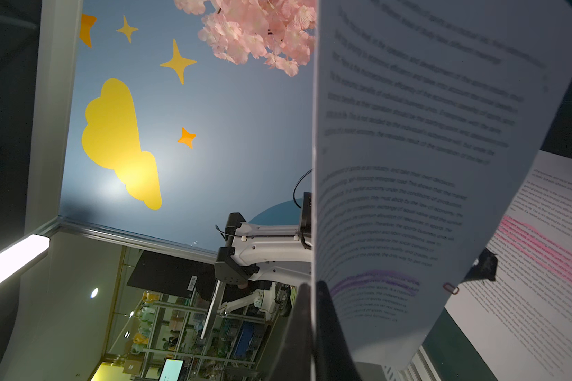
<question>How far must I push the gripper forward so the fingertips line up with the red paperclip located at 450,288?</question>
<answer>Roughly 1.3 inches.</answer>
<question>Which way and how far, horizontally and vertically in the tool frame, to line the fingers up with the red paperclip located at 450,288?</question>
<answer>3.3 inches to the right, then 1.5 inches down.</answer>
